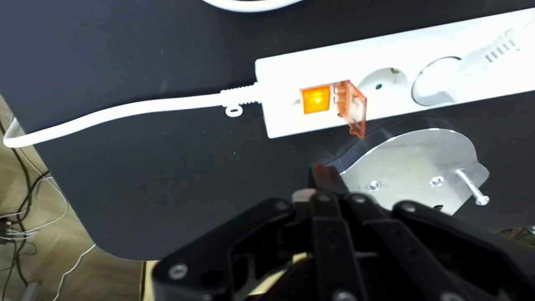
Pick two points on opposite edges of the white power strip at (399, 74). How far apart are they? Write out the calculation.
Physical size ~ 6.0 cm
Opposite edges: (392, 34), (407, 113)
Apparent size = sqrt((407 - 392)**2 + (113 - 34)**2) = 80 px
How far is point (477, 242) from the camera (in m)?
0.100
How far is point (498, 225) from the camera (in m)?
0.437
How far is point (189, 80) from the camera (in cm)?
23.8
